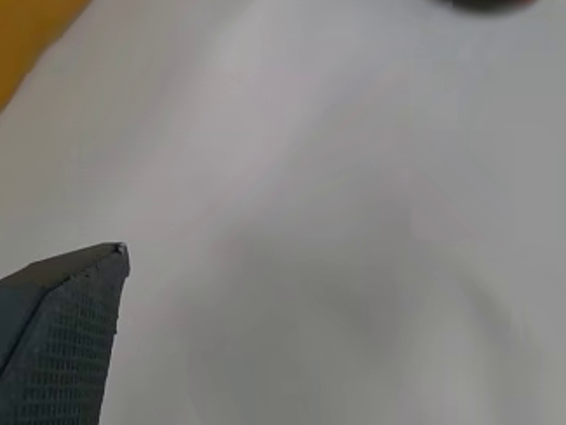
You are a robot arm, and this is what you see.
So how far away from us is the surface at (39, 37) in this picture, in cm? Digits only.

22.4

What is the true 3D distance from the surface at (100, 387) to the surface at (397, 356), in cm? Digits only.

9.6

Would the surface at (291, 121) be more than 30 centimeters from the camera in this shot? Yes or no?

no

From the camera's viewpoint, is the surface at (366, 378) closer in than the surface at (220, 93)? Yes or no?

yes

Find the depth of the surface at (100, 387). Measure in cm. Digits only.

9.0

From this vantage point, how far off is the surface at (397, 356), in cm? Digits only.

16.9

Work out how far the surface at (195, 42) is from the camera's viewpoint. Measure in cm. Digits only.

22.8

